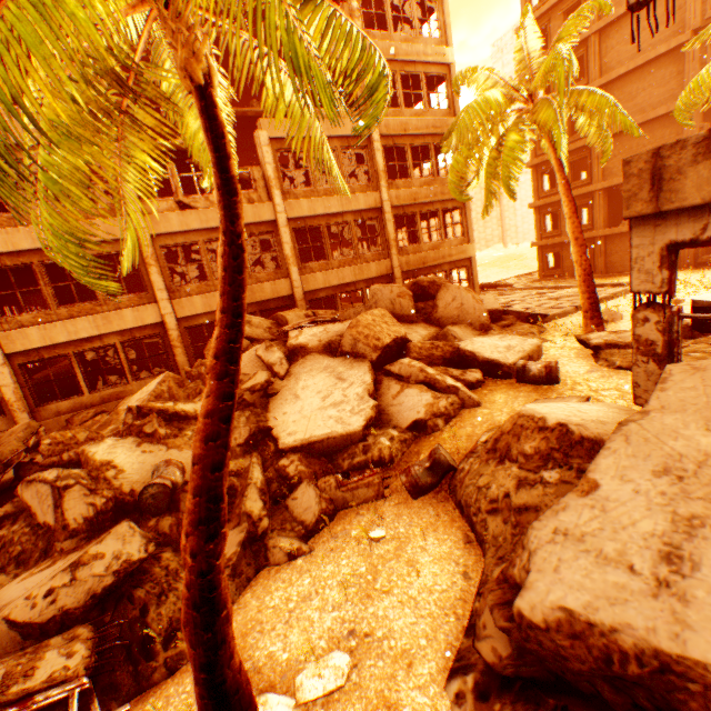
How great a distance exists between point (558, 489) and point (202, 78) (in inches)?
228

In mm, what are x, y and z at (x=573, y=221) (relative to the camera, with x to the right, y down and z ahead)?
(7479, -4586, 12180)

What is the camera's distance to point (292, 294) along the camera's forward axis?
49.6 ft

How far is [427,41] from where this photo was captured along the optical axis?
53.7 feet

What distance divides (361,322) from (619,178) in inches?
950

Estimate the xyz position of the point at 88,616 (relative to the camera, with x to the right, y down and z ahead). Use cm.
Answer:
(-308, 300, 409)

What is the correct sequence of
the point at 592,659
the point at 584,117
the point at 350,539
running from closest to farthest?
the point at 592,659 < the point at 350,539 < the point at 584,117

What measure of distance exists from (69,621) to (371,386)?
6250 mm

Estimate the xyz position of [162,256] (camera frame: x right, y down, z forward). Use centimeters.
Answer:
(-696, -359, 1284)

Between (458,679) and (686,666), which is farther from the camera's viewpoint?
(458,679)

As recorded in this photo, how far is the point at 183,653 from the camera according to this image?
418 centimetres

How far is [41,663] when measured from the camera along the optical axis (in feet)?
10.7

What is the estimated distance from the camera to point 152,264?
1257 centimetres

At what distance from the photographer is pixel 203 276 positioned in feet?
66.7

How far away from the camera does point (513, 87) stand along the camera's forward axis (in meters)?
14.6

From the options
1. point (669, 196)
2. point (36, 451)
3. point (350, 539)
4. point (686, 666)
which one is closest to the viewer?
point (686, 666)

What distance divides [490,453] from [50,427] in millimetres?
13946

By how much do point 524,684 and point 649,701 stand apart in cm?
98

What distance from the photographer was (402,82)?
59.6ft

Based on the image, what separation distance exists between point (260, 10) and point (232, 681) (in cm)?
488

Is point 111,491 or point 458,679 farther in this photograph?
point 111,491

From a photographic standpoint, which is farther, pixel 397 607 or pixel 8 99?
pixel 397 607

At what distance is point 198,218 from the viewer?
13.1 meters
